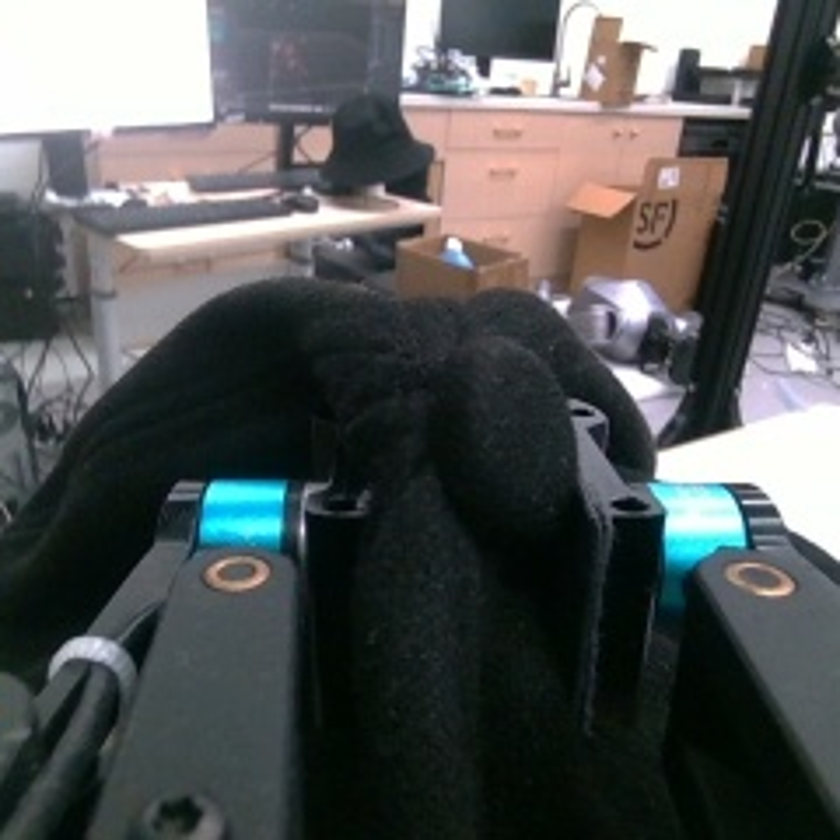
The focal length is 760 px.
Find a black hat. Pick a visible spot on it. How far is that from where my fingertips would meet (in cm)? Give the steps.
Where the fingertips would meet: at (443, 470), depth ≈ 11.4 cm
Black hat: at (379, 155), depth ≈ 168.9 cm
Forward = object depth - fingertip depth = 168.9 - 11.4 = 157.5 cm
Right of the fingertips ≈ -0.7 cm
Down from the fingertips ≈ -59.5 cm
Distance = √(forward² + right² + down²) = √(157.5² + (-0.7)² + (-59.5)²) = 168.4 cm
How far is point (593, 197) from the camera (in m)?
3.124
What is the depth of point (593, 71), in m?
3.220
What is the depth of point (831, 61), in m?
1.304
